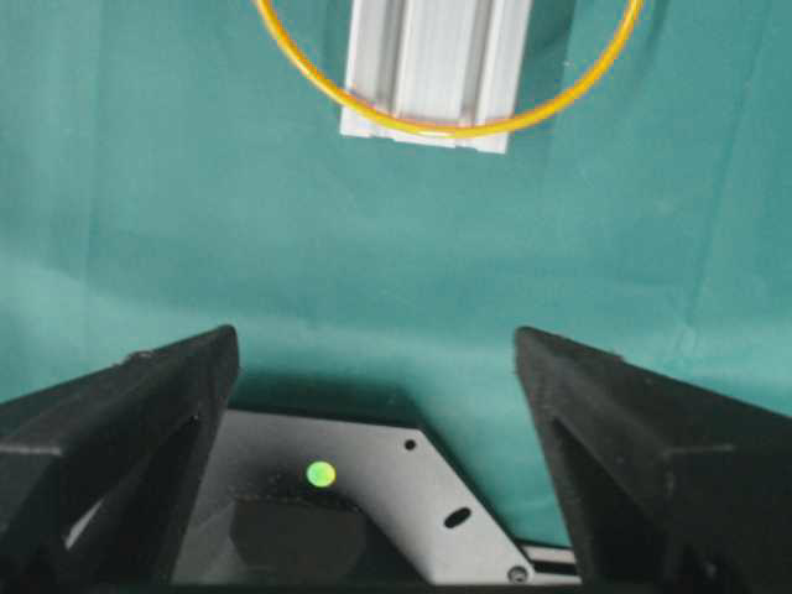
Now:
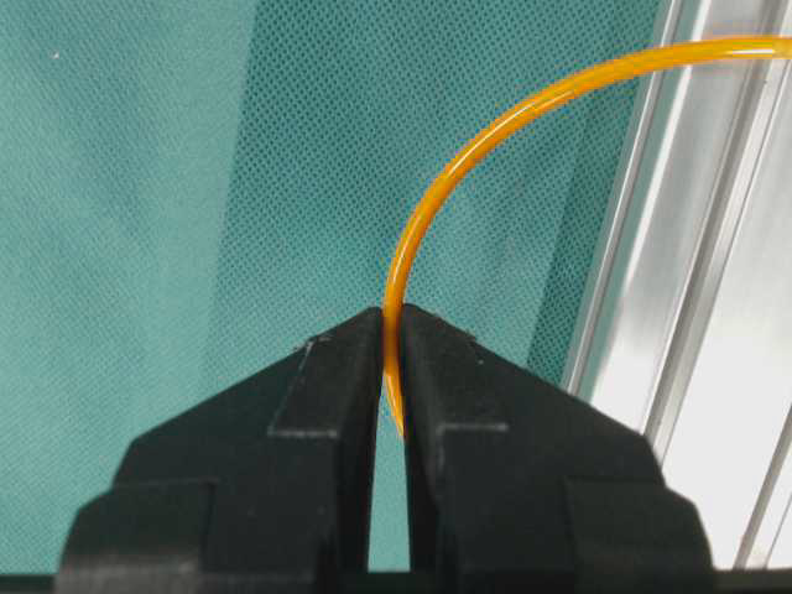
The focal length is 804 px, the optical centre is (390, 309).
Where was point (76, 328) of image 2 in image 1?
out of view
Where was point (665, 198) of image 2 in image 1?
out of view
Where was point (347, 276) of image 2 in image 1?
out of view
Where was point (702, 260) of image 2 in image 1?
out of view
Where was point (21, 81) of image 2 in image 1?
out of view
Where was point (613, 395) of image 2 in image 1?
out of view
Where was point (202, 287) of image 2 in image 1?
out of view
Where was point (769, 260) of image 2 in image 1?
out of view
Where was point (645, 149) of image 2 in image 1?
out of view
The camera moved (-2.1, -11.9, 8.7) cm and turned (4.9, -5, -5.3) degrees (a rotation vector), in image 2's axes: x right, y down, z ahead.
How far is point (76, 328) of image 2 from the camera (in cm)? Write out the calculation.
Match in image 1: out of view, so can't triangulate
Estimated depth: about 20.8 cm
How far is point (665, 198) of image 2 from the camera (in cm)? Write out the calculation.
Match in image 1: out of view, so can't triangulate
Estimated depth: about 16.3 cm
